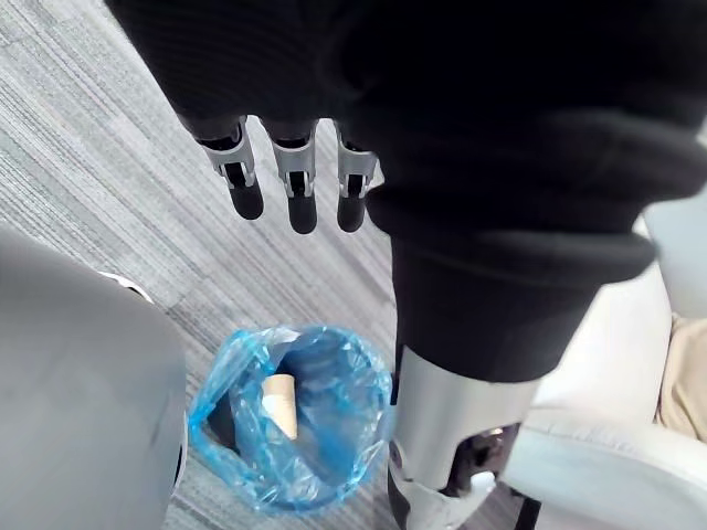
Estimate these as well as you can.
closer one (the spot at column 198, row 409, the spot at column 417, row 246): the spot at column 417, row 246
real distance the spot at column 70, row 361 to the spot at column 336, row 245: 595 millimetres
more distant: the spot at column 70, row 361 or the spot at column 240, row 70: the spot at column 70, row 361
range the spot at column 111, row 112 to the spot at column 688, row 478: 1058 millimetres
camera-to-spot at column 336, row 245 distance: 737 millimetres
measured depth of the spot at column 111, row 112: 562 millimetres
